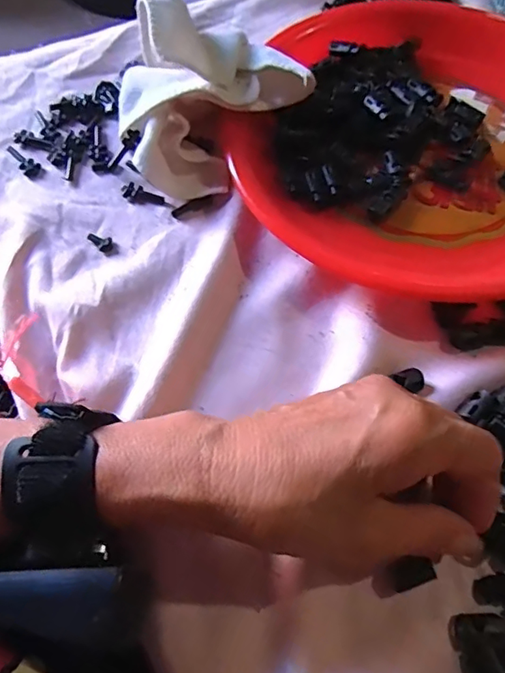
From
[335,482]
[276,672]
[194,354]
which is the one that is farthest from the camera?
[194,354]

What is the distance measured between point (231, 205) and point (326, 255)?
6.9 centimetres

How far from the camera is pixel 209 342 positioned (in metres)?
0.293

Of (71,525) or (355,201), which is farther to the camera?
(355,201)

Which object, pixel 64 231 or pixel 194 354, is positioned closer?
pixel 194 354

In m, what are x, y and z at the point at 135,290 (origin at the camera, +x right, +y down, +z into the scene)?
(-0.070, -0.027, 0.303)

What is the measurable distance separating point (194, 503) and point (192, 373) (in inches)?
4.18

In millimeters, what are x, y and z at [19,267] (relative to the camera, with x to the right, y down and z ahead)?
(-142, -42, 310)

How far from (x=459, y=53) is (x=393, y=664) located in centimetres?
40.5

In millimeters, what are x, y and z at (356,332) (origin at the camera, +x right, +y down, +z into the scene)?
(60, -2, 293)

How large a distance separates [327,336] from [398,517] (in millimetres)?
119

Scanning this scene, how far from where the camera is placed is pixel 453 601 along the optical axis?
0.238 m

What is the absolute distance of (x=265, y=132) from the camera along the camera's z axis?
0.340 meters

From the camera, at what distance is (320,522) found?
188mm

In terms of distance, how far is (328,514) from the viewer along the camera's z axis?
0.619ft

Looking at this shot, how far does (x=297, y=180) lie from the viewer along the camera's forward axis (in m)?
0.330

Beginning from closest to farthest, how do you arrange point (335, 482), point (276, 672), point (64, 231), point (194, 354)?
point (335, 482), point (276, 672), point (194, 354), point (64, 231)

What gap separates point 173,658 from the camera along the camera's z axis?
22.5cm

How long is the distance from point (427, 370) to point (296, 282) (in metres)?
0.092

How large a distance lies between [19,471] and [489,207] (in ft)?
1.011

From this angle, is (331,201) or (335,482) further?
(331,201)

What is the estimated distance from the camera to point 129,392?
0.903 ft

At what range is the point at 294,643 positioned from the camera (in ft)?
0.730
